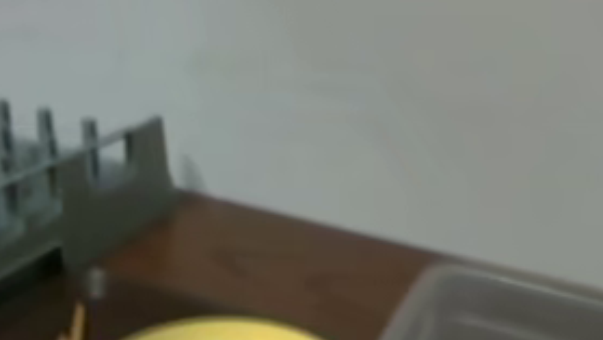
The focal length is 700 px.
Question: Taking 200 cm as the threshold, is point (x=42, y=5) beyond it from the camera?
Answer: no

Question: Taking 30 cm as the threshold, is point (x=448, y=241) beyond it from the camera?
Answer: yes

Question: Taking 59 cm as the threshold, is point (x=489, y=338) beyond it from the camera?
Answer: no

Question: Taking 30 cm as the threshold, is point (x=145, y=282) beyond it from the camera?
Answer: yes

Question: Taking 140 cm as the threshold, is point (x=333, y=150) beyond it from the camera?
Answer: no

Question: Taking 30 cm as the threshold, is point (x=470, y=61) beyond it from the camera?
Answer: yes

